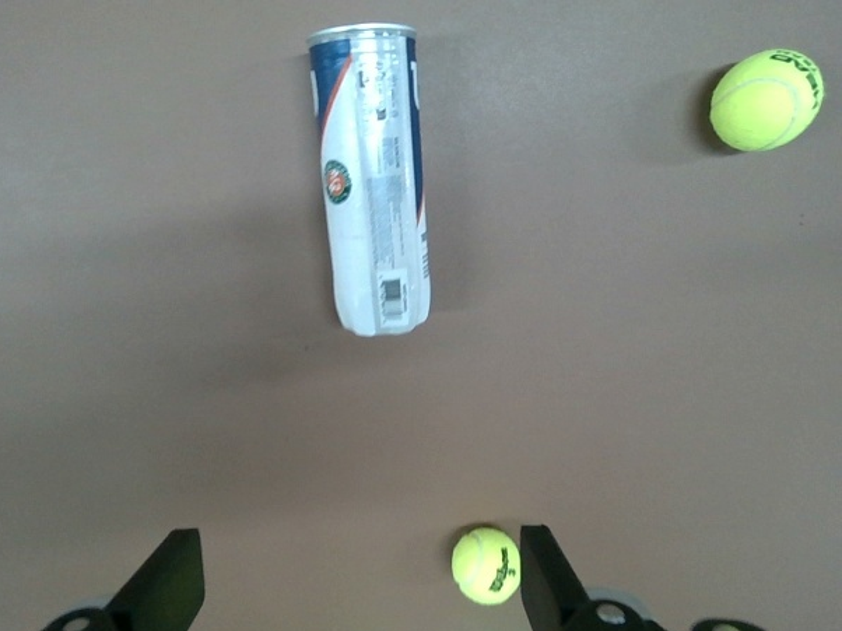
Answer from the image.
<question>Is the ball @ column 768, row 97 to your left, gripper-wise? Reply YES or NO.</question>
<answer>NO.</answer>
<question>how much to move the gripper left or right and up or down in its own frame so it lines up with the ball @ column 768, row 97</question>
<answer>10.4 inches to the right; 7.8 inches up.</answer>
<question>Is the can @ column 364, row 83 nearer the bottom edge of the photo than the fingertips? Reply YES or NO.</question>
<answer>NO.</answer>
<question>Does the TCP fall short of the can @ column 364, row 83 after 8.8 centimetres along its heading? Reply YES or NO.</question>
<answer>YES.</answer>
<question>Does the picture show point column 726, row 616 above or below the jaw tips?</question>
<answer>Below.</answer>
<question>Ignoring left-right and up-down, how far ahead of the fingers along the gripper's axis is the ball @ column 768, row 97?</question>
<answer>8.7 inches.</answer>
